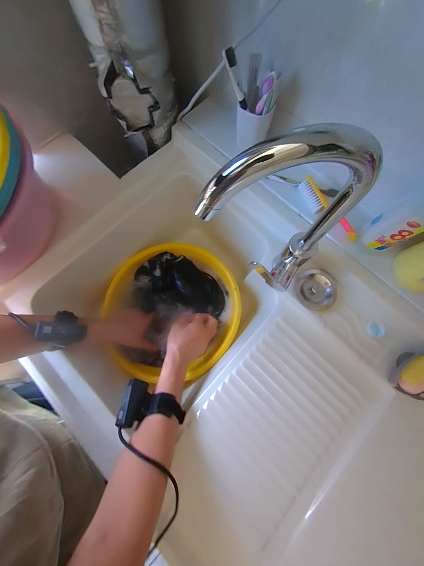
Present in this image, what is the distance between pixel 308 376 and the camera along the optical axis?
0.413 metres

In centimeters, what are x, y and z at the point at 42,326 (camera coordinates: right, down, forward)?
(-26.9, 6.8, 32.9)

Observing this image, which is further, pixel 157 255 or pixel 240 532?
pixel 157 255

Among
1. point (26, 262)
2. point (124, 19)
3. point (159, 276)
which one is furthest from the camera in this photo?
point (159, 276)

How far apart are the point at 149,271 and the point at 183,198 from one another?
0.715 feet

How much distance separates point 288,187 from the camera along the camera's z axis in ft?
1.435

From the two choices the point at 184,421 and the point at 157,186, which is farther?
the point at 157,186

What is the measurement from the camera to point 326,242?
41.2 centimetres

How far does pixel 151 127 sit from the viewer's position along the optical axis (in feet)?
1.587

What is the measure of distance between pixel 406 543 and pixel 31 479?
1.955ft

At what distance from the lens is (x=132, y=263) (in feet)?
1.894

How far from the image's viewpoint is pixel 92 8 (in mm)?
299

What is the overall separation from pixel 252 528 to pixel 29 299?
603mm

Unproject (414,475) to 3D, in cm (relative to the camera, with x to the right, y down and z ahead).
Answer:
(38.6, 36.5, 39.5)

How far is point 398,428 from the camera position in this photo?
0.431 m

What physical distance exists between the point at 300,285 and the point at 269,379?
0.203m

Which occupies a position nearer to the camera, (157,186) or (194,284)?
(157,186)

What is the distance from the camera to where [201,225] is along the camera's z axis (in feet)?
1.956

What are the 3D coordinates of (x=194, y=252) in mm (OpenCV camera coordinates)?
(-48, -83, 564)

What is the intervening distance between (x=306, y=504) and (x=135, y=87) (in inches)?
31.41

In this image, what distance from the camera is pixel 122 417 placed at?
32.8cm

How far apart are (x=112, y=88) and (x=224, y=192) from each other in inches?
16.32

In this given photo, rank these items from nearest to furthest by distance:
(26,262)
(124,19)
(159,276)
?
(124,19) → (26,262) → (159,276)
